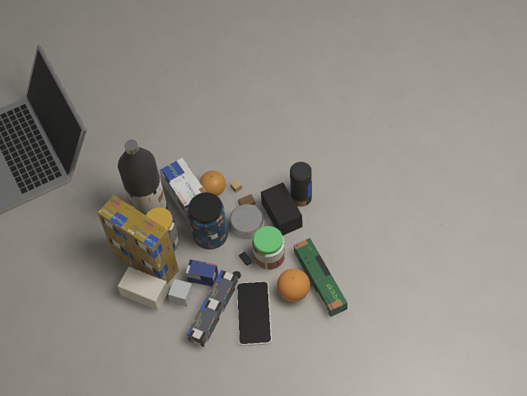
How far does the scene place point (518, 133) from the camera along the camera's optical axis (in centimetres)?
256.2

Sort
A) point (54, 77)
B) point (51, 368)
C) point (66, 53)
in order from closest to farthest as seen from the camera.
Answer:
point (51, 368) → point (54, 77) → point (66, 53)

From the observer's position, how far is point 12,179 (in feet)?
8.363

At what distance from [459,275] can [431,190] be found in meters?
0.244

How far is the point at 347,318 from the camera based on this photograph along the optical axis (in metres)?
2.323

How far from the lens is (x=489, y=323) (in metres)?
2.298

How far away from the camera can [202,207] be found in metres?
2.329

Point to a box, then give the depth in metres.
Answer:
(212, 308), 2.306 metres

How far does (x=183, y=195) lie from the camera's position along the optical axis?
7.946ft

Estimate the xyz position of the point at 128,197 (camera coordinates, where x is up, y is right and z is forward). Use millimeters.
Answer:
(1, -323, 2368)

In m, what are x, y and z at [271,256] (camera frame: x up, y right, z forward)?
(-0.137, 0.018, 2.330)

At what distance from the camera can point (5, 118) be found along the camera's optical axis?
2.649 m

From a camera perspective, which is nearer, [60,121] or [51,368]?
[51,368]

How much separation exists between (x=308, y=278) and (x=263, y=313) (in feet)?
0.442

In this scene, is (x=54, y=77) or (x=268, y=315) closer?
(x=268, y=315)

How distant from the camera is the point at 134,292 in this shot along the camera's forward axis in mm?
2323

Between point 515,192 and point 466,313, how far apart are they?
0.361 metres

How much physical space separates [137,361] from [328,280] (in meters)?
0.483
